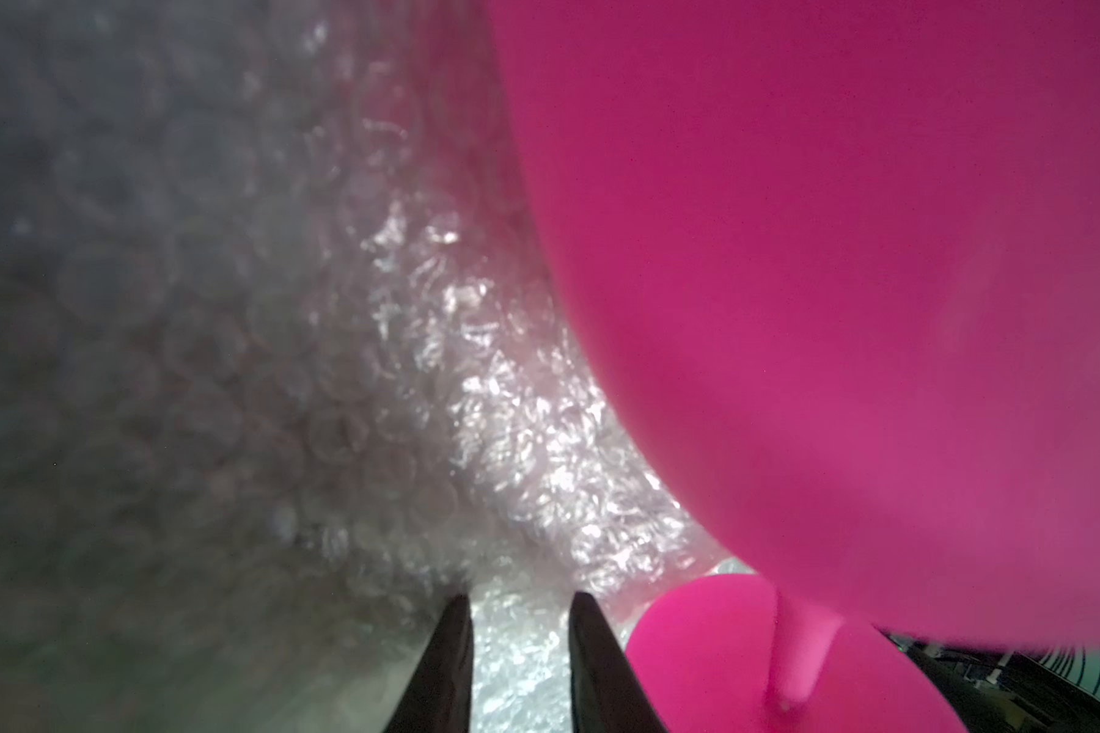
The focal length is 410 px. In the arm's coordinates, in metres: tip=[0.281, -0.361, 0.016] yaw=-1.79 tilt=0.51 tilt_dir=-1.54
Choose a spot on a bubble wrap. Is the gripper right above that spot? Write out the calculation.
Bubble wrap: pixel (279, 423)
Going straight down, the gripper lands at: (509, 587)
Gap right in the image ≈ -0.040 m
Gap up in the image ≈ 0.051 m
Image right, in the arm's axes = (cos(yaw), sin(yaw)) = (cos(-1.79), sin(-1.79)) = (-0.217, -0.976)
Image up, in the arm's axes = (-sin(yaw), cos(yaw)) = (0.976, -0.217)
Move = gap right × image right + gap up × image up = -0.040 × (-0.217, -0.976) + 0.051 × (0.976, -0.217) = (0.058, 0.028) m
Goal = tip + move = (0.281, -0.361) + (0.058, 0.028) = (0.339, -0.333) m
Distance to move = √(0.058² + 0.028²) = 0.064 m
Lined up (within 0.02 m)? 0.064 ≥ 0.02, so no
